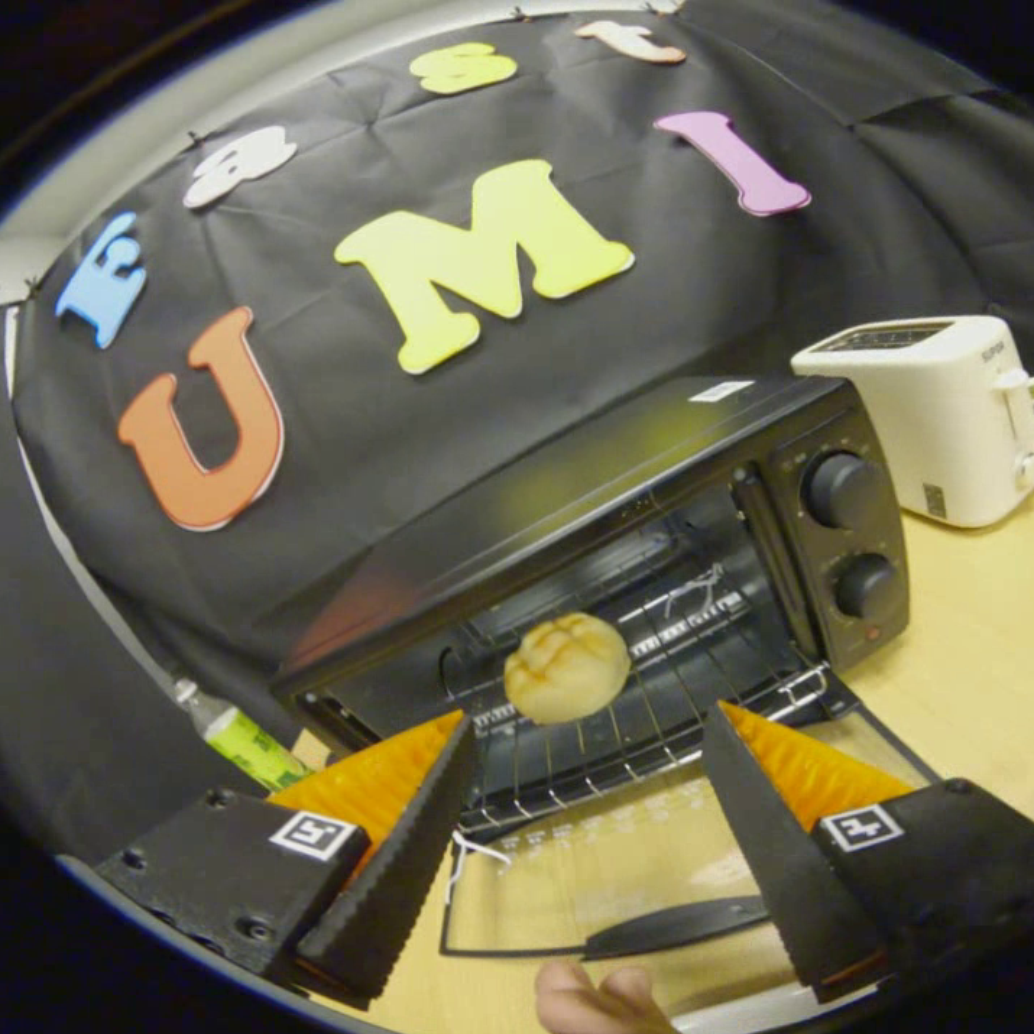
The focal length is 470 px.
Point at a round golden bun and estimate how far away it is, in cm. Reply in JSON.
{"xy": [566, 667], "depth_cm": 22.1}
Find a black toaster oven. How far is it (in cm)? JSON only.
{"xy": [663, 477], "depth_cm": 17.3}
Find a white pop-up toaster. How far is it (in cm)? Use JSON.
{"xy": [937, 412], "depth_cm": 23.6}
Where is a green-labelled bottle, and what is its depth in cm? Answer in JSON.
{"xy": [243, 735], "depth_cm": 32.1}
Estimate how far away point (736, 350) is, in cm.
54.7
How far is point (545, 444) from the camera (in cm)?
55.6
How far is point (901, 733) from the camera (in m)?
0.19
